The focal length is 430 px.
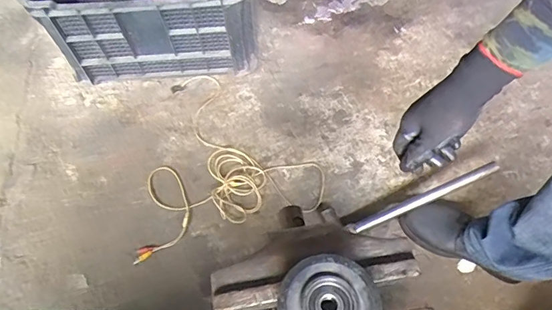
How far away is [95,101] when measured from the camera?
1.210m

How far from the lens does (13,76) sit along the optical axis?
1.273 meters

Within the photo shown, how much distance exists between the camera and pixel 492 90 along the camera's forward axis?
0.482 metres

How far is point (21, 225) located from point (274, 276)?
2.924 ft

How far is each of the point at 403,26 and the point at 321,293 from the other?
3.635 feet

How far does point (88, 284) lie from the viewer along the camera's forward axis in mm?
976

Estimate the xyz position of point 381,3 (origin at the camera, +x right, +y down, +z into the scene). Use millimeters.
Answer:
(331, -473, 1347)

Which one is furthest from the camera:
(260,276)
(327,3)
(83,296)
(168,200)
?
(327,3)

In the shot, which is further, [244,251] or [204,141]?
[204,141]

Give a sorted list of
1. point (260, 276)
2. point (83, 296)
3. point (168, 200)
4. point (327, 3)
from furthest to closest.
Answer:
1. point (327, 3)
2. point (168, 200)
3. point (83, 296)
4. point (260, 276)

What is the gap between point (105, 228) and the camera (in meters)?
1.037

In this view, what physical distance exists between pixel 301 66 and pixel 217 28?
0.294 metres

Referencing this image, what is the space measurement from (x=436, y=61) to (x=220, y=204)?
0.735m

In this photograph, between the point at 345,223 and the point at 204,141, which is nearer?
the point at 345,223

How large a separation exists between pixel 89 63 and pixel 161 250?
0.530 metres

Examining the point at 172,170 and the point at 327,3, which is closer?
the point at 172,170

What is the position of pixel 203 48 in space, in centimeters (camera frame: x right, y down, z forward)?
(-18.9, -27.8, 112.3)

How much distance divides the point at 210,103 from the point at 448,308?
0.780 metres

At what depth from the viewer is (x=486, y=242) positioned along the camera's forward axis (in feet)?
2.789

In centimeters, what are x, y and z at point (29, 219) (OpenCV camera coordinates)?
(-60.8, 15.9, 106.4)

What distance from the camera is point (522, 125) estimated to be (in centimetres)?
114.1

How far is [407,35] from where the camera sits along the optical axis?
128.4 centimetres

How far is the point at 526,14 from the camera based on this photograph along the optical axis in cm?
43.4
